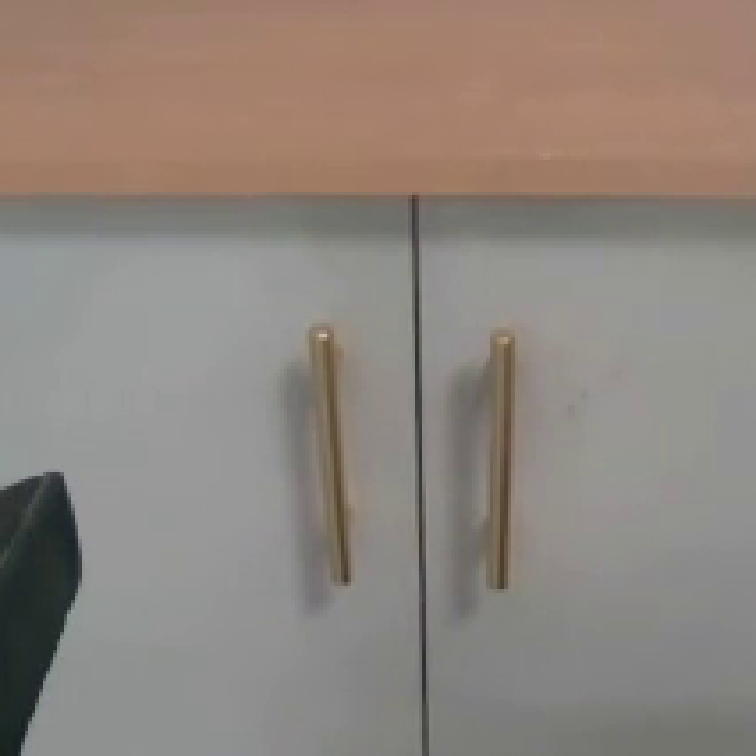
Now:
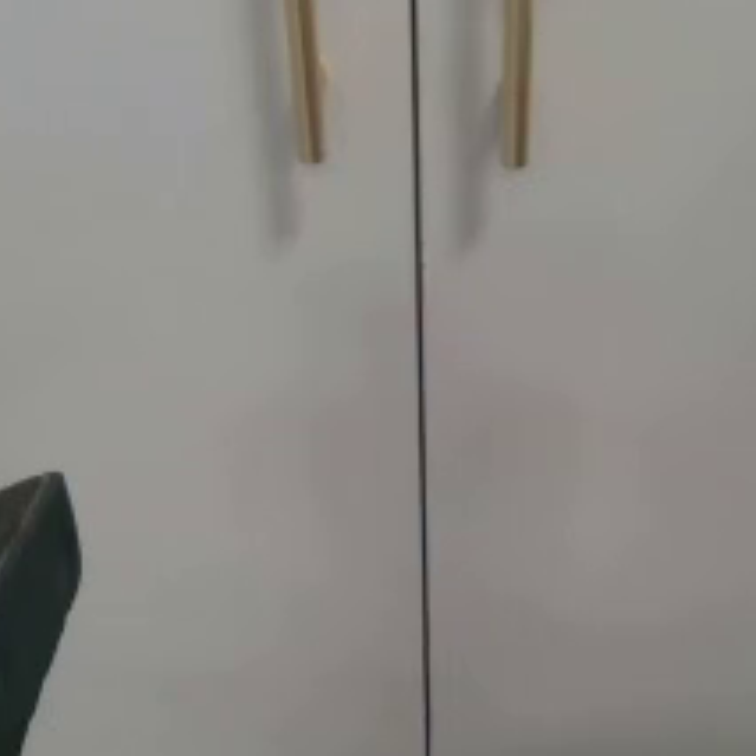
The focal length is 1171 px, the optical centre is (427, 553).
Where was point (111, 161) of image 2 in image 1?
[184, 562]
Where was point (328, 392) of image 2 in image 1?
[352, 705]
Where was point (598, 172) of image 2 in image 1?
[565, 572]
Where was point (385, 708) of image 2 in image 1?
out of view
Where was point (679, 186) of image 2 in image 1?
[629, 581]
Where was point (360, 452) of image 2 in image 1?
[377, 744]
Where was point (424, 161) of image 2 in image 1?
[429, 564]
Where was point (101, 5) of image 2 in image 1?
[180, 471]
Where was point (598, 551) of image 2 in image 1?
out of view
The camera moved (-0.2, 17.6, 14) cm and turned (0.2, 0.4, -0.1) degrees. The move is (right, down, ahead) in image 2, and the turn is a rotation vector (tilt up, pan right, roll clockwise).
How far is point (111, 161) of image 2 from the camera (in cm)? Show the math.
In image 1: (184, 562)
Lens distortion: small
With the camera's turn undone = (184, 562) rotated by (-0.2, -0.4, 0.1) degrees = (175, 566)
Parallax in y = 566 - 161 = 405 px
Pixels from centre = 566 - 553 = 13 px
Depth = (focal length * move down - pixels from centre * move ahead) / parallax = (1171 * 17.6 - 13 * 14) / 405 = (20609.6 - 182) / 405 = 20427.6 / 405 = 50.4 cm
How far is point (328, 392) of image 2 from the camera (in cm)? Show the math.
In image 1: (352, 705)
Lens distortion: small
With the camera's turn undone = (352, 705) rotated by (-0.2, -0.4, 0.1) degrees = (343, 709)
Parallax in y = 709 - 392 = 317 px
Pixels from centre = 709 - 553 = 156 px
Depth = (focal length * move down - pixels from centre * move ahead) / parallax = (1171 * 17.6 - 156 * 14) / 317 = (20609.6 - 2184) / 317 = 18425.6 / 317 = 58.1 cm
